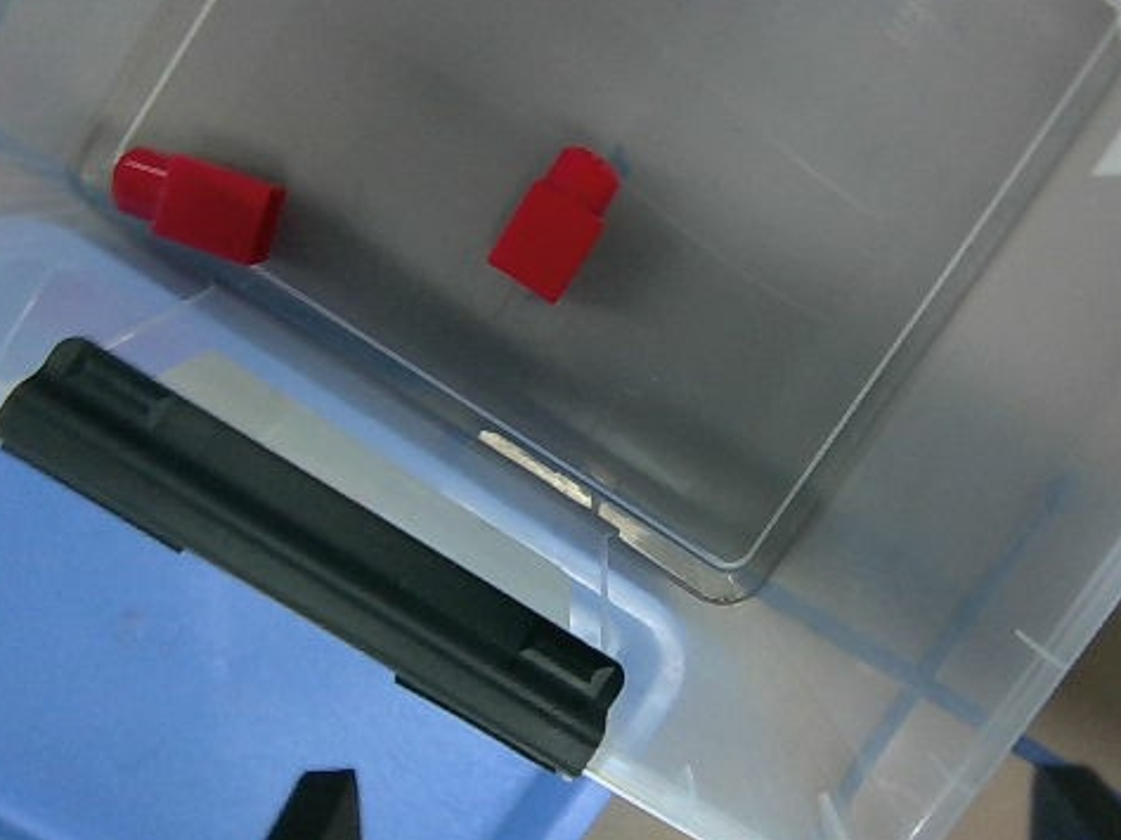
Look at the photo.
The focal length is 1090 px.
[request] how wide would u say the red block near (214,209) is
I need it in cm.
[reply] approximately 3.1 cm
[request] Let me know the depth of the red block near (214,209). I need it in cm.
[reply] approximately 40.5 cm
